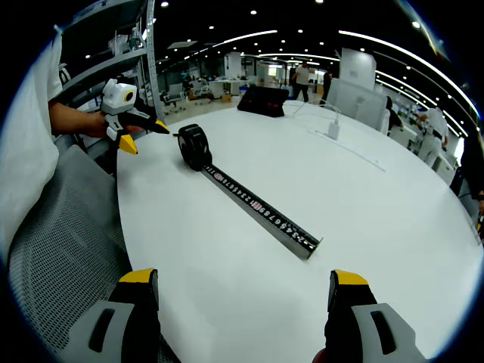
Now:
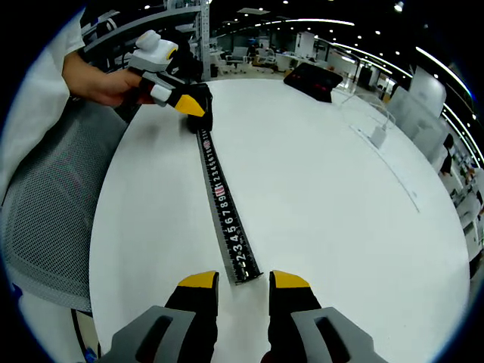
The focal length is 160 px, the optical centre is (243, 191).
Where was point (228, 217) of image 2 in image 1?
[276, 219]
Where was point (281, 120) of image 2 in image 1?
[260, 142]
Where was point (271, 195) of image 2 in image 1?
[289, 196]
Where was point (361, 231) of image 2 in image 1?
[353, 197]
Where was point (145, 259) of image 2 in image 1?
[225, 283]
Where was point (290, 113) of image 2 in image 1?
[261, 134]
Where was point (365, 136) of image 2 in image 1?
[323, 134]
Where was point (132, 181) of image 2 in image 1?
[162, 226]
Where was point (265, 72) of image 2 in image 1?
[203, 104]
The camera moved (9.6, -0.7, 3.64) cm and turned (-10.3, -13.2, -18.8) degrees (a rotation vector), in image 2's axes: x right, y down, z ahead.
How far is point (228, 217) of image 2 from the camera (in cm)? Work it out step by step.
In image 1: (276, 219)
Lens distortion: small
Without the rotation = (276, 219) rotated by (10.3, 13.2, 18.8) degrees = (308, 207)
Parallax in x = 308 - 228 = 80 px
Pixels from centre = 308 - 243 = 65 px
Depth = (focal length * move right - pixels from centre * move ahead) / parallax = (160 * 9.6 - 65 * 3.64) / 80 = (1536 - 236.6) / 80 = 1299.4 / 80 = 16.2 cm
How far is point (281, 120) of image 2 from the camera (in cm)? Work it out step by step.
In image 1: (260, 142)
Lens distortion: too large to triangulate
Depth by eye: about 30.4 cm
